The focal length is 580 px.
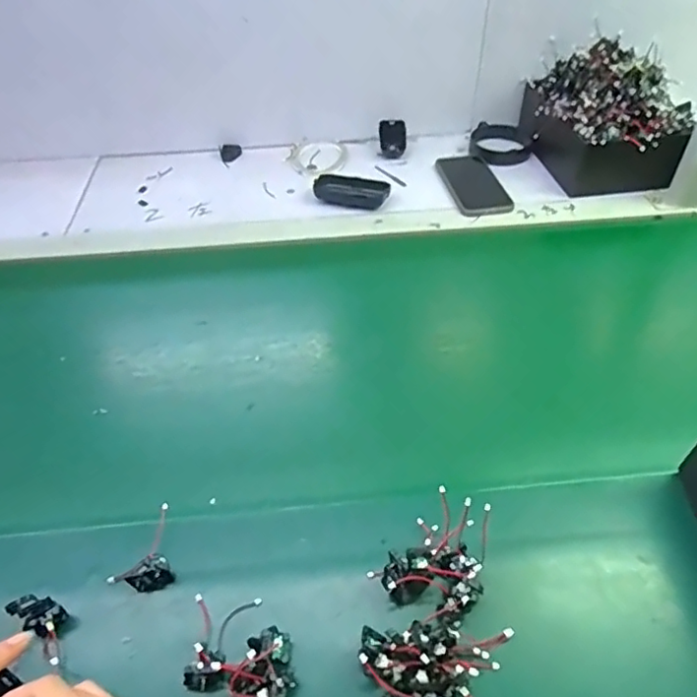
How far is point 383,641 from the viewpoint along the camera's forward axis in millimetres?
416

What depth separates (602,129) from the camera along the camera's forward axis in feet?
2.59

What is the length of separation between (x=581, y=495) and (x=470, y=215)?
1.485 feet

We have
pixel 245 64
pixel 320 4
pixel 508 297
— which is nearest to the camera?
pixel 508 297

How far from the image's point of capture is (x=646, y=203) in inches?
32.52

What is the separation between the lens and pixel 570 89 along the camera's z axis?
0.85m

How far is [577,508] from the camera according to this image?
49.0 cm

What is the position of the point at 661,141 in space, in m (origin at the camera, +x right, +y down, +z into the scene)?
(0.430, -0.285, 0.791)

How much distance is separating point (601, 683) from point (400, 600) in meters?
0.15

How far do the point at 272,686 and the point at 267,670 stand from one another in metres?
0.01

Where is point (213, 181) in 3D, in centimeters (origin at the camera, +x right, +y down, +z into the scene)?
(-21.4, -26.4, 91.0)

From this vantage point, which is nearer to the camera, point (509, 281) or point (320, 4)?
point (509, 281)

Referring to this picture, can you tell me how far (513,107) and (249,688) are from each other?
939 millimetres

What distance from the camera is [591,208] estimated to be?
2.722ft

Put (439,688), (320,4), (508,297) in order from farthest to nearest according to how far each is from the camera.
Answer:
(320,4)
(508,297)
(439,688)

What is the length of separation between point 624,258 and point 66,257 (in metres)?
0.77

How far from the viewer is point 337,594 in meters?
0.45

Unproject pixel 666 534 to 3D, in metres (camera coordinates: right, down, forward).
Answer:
(0.265, 0.155, 0.479)

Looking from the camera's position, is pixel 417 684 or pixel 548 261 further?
pixel 548 261

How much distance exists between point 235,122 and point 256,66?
25.1 centimetres

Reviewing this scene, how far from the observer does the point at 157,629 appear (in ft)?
1.45

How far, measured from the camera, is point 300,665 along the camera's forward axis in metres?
0.42

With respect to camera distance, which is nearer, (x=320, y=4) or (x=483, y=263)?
(x=483, y=263)
